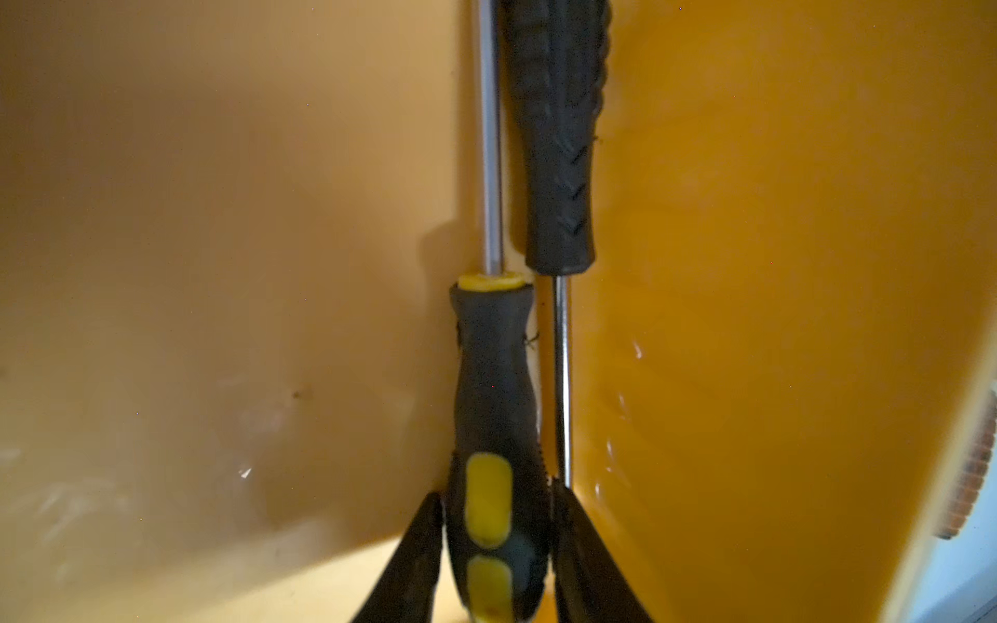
Query: For the gripper to line up with the screwdriver at column 494, row 378, what vertical move in the gripper frame is needed?
(A) 4.3 centimeters up (B) 4.3 centimeters down
Result: A
Query: Tell me the distance from the viewpoint to the screwdriver at column 494, row 378.
(A) 2.2 centimeters (B) 4.0 centimeters (C) 1.2 centimeters (D) 7.1 centimeters
Result: D
